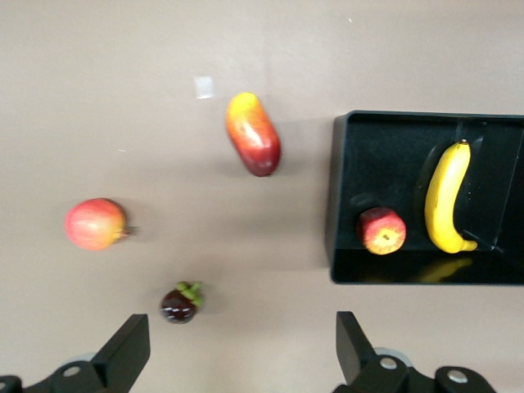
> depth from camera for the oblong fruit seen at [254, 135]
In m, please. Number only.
0.439
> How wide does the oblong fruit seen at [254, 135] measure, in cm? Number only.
6.1
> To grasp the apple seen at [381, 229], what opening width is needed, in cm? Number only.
7.2
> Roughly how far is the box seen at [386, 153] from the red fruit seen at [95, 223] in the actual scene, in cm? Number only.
45.6
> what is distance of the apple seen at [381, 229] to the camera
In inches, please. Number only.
18.5
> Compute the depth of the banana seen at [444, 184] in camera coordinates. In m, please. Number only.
0.481
